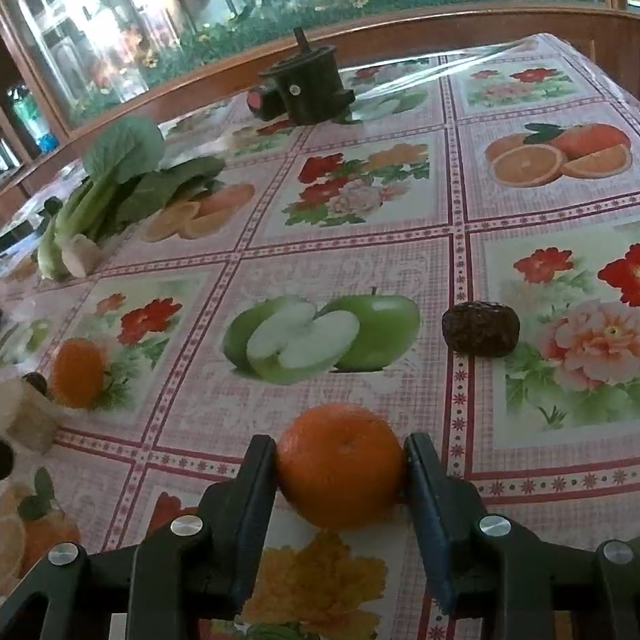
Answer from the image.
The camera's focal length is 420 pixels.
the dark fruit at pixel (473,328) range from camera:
13.4 cm
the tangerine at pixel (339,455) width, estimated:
3.4 cm
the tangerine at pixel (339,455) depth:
10.3 cm
